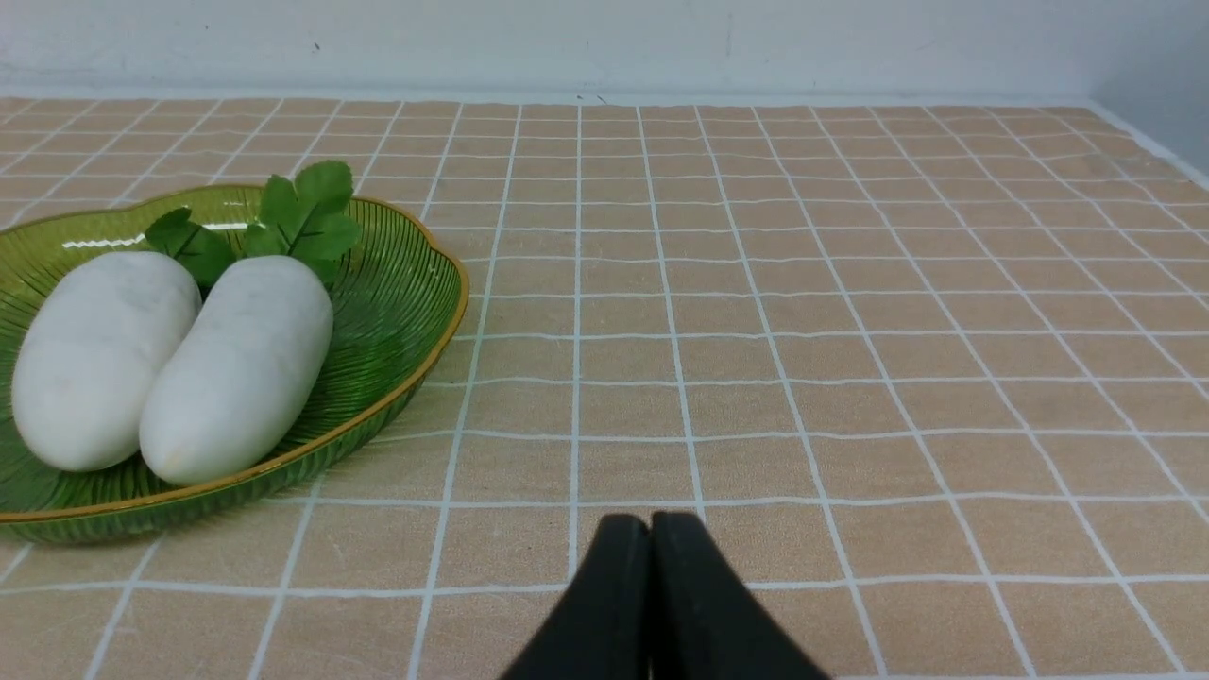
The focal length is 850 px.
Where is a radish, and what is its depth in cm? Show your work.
Position in the image: (115, 317)
Edges: (49, 465), (143, 251)
Apparent size = √((143 − 49)² + (465 − 251)²) = 234 px
True size ≈ 9.1 cm
Depth = focal length × true size ÷ apparent size = 850 × 9.1 ÷ 234 = 33.1 cm
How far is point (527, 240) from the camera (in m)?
0.499
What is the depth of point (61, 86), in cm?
70.5
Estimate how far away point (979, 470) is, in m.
0.339
